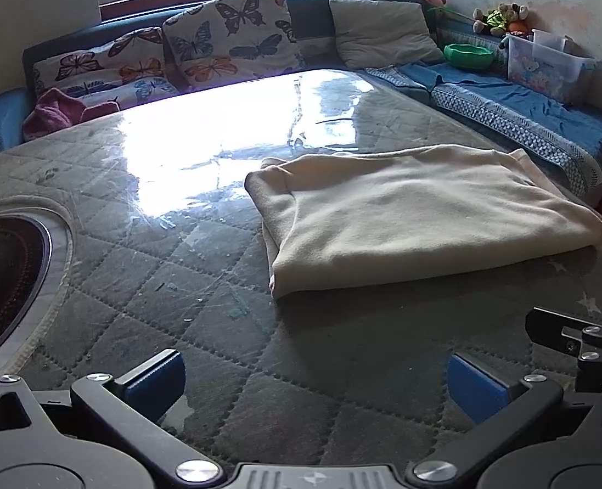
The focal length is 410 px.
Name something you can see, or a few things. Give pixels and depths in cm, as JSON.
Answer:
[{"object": "bench", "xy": [215, 308], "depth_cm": 25.4}, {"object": "cloth", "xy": [423, 209], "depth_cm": 29.6}]

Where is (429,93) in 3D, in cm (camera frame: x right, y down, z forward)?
(56.7, -67.8, 167.4)

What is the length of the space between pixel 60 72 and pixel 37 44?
0.999 ft

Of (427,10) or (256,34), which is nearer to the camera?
(256,34)

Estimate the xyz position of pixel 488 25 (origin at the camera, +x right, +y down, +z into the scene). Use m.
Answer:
(1.037, -1.242, 1.879)

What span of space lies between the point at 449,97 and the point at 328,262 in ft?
5.32

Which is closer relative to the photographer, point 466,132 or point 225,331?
point 225,331

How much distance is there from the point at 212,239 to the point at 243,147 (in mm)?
166

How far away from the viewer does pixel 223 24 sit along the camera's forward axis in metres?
1.68

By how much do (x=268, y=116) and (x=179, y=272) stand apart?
0.993 ft

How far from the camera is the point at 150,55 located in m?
1.60

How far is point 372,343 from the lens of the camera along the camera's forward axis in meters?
0.23

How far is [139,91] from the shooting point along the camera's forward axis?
4.939 ft

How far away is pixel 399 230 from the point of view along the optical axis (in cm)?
27.5

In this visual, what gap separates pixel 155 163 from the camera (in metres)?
0.42

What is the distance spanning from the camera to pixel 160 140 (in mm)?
471

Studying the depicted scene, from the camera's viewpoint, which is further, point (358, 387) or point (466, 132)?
point (466, 132)

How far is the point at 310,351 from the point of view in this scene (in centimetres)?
22.7
